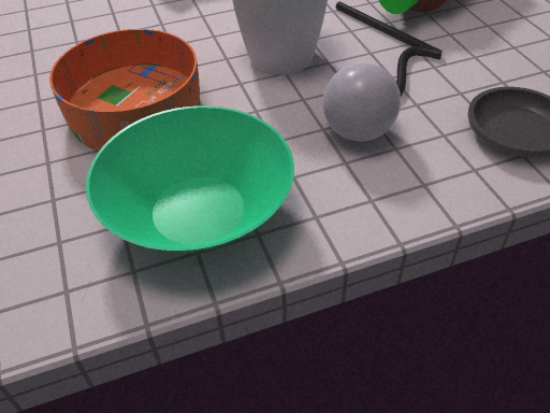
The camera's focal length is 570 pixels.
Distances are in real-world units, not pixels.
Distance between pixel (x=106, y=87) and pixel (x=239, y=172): 127 mm
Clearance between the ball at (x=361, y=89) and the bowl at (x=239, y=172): 40 mm
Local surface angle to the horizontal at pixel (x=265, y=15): 83 degrees
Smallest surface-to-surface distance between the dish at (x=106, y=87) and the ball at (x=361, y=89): 80 mm
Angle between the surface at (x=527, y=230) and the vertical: 0 degrees
